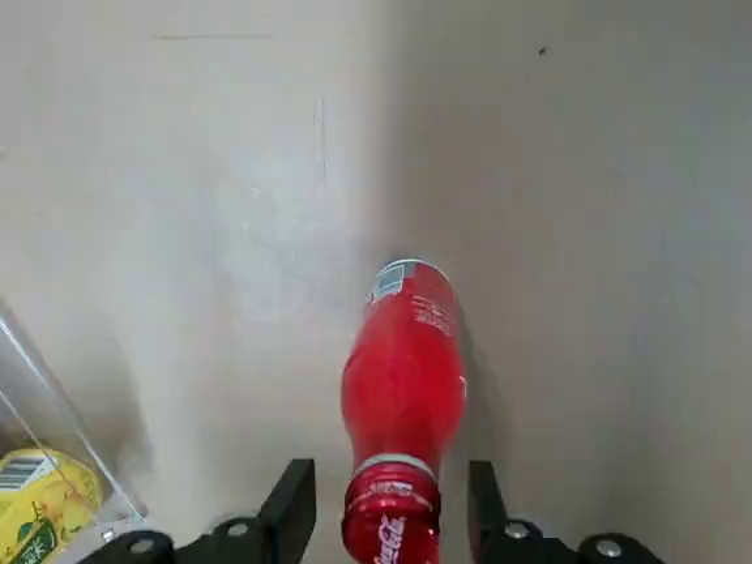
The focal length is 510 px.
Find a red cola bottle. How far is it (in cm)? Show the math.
Pixel: (405, 388)
Opposite edges: (344, 416), (461, 416)
Span in the image = 461 − 344 = 117 px
True span ≈ 4.5 cm
Depth = focal length × true span ÷ span in the image = 510 × 4.5 ÷ 117 = 19.6 cm
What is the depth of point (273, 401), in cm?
34.1
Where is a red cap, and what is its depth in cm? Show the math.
Pixel: (393, 499)
Opposite edges: (344, 513), (438, 521)
Span in the image = √((438 − 344)² + (521 − 513)²) = 94 px
True span ≈ 2.7 cm
Depth = focal length × true span ÷ span in the image = 510 × 2.7 ÷ 94 = 14.6 cm
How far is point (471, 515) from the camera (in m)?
0.13
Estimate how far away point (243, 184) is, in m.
0.28
